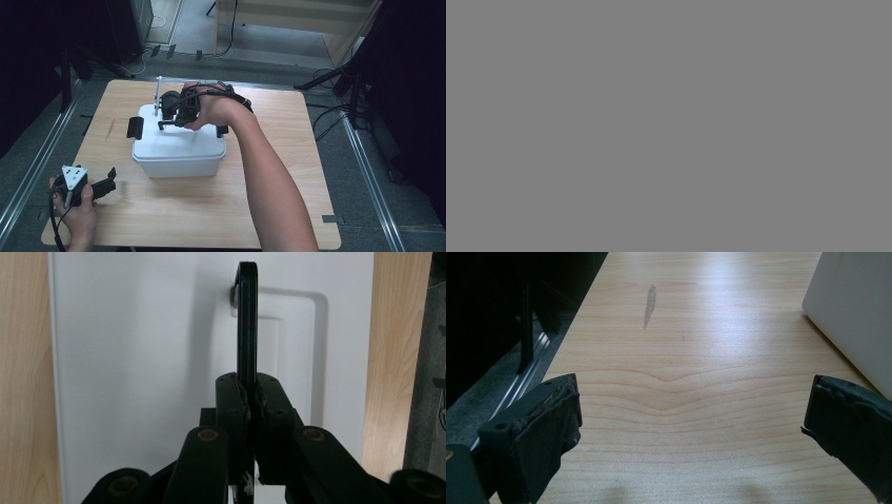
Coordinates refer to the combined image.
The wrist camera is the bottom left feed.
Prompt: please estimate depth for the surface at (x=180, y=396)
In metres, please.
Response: 0.228

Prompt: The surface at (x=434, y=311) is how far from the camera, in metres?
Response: 1.170

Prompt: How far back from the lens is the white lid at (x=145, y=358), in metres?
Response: 0.217

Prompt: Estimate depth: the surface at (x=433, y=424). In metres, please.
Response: 1.223

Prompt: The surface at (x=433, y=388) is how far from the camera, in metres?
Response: 1.208

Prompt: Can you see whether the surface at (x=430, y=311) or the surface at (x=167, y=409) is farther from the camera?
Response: surface at (x=430, y=311)

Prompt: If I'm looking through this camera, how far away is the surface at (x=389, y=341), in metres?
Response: 0.358

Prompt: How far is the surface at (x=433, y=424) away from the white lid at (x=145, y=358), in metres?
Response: 1.496

